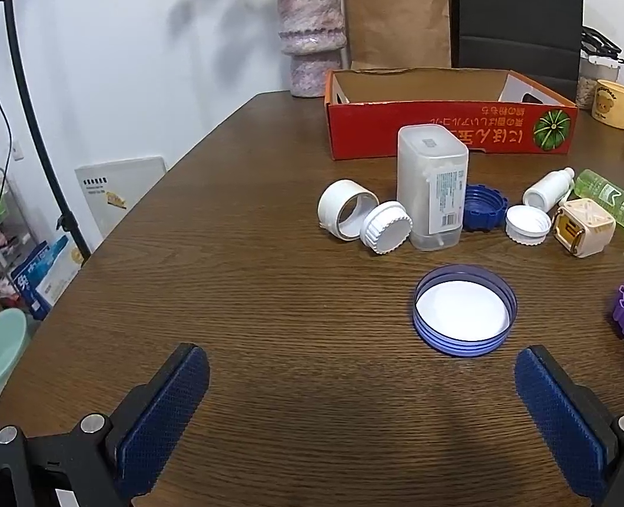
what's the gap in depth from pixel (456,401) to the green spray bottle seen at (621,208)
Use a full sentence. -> The range offset of the green spray bottle seen at (621,208) beyond pixel (456,401) is 2.8 inches.
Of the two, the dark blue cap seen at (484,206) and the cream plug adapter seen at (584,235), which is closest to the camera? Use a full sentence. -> Weighing the dark blue cap seen at (484,206) against the cream plug adapter seen at (584,235) for camera distance, the nearer is the cream plug adapter.
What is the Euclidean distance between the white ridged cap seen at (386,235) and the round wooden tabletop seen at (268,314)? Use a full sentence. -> The real-world distance between the white ridged cap seen at (386,235) and the round wooden tabletop seen at (268,314) is approximately 3.9 inches.
